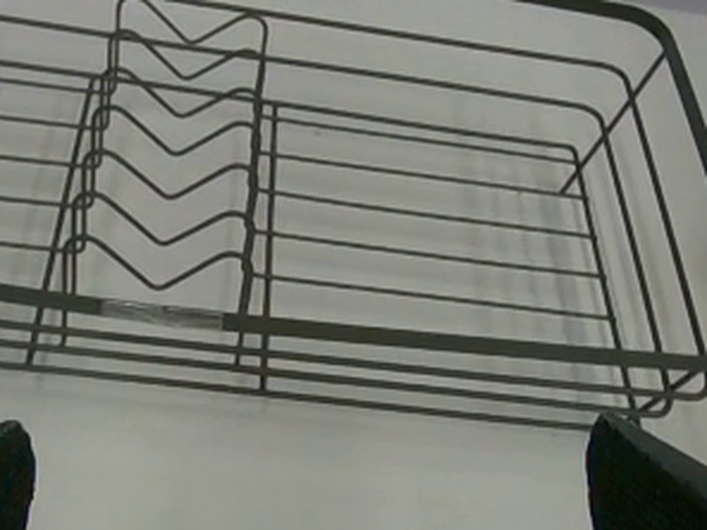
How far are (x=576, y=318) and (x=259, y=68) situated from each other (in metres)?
0.260

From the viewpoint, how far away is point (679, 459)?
0.121m

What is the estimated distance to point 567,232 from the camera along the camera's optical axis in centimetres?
58.0

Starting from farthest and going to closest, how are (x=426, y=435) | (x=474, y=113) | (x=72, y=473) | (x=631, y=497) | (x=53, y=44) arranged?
(x=474, y=113) → (x=53, y=44) → (x=426, y=435) → (x=72, y=473) → (x=631, y=497)

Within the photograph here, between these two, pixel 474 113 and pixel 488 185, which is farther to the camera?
pixel 474 113

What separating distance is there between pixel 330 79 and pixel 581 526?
1.081 ft

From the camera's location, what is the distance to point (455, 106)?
2.086 ft

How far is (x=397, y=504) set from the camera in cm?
43.9

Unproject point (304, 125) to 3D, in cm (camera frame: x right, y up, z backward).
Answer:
(-3.1, 8.7, -59.2)

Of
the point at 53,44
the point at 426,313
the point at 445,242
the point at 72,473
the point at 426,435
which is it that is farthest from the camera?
the point at 53,44

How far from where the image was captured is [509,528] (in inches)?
17.47

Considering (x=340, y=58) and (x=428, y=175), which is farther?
(x=340, y=58)

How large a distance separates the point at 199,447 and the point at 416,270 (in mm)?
168

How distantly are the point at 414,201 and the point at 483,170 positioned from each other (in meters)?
0.059

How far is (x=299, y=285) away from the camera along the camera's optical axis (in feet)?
1.669

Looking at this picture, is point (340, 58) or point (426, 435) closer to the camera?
point (426, 435)

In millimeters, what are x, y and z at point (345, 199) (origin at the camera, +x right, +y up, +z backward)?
(-5, 38, -558)

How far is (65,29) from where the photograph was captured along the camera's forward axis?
580 millimetres

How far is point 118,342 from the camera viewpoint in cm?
46.3

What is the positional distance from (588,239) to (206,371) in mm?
256

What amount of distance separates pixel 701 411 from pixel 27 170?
39.7 centimetres

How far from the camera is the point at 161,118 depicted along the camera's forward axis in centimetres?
57.1

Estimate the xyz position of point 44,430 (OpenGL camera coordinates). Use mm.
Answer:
(-143, -77, -424)
